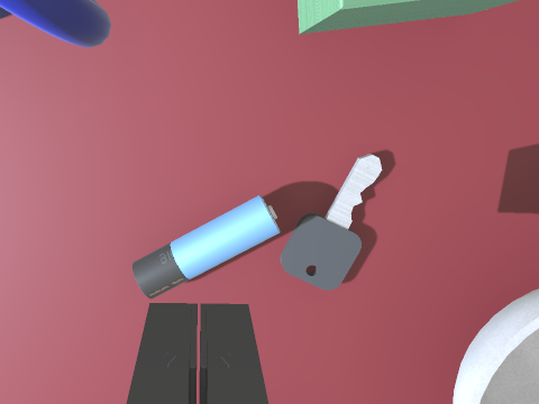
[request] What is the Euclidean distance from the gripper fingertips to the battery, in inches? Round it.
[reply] 2
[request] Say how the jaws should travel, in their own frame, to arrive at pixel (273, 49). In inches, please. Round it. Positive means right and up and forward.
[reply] (1, 3, 2)
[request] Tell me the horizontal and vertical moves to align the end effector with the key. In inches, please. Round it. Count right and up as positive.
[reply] (2, 0)
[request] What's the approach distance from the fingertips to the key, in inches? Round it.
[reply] 2
